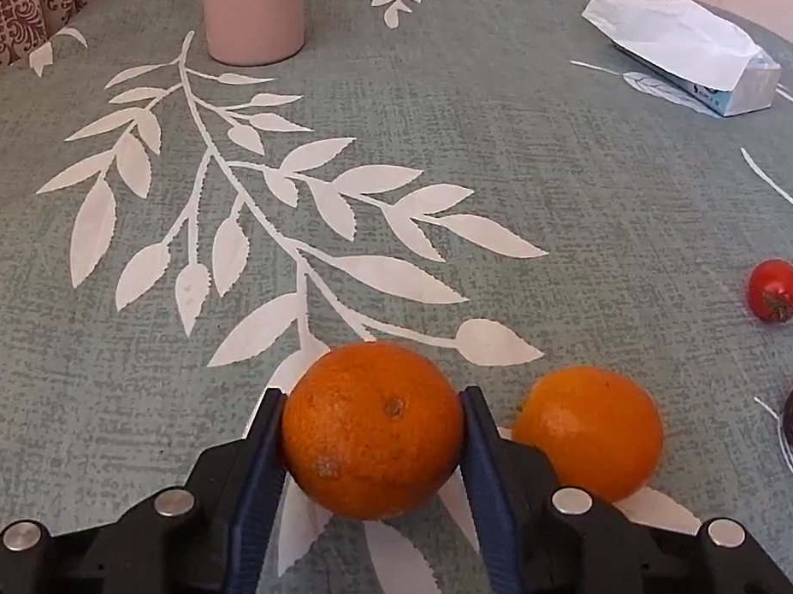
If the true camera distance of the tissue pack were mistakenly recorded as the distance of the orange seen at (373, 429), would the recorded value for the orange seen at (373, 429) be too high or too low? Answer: too high
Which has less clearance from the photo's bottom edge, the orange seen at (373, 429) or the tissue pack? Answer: the orange
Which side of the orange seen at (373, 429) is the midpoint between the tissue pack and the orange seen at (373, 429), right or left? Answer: right
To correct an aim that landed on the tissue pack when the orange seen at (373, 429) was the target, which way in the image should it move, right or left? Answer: left
